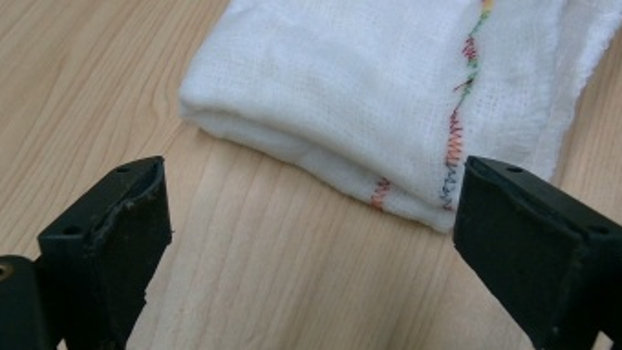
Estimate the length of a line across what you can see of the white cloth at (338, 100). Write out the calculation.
Real size ≈ 14.2 cm
Endpoints: (182, 100), (575, 100)
Size in the image = 575 − 182 = 393 px
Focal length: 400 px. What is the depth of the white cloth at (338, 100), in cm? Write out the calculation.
Distance from the camera = focal length × real size ÷ size in the image = 400 × 14.2 ÷ 393 = 14.5 cm
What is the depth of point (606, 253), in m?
0.062
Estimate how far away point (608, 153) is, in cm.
14.1
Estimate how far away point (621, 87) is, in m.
0.151
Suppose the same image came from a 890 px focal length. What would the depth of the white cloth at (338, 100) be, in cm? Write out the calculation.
Distance from the camera = focal length × real size ÷ size in the image = 890 × 14.2 ÷ 393 = 32.2 cm
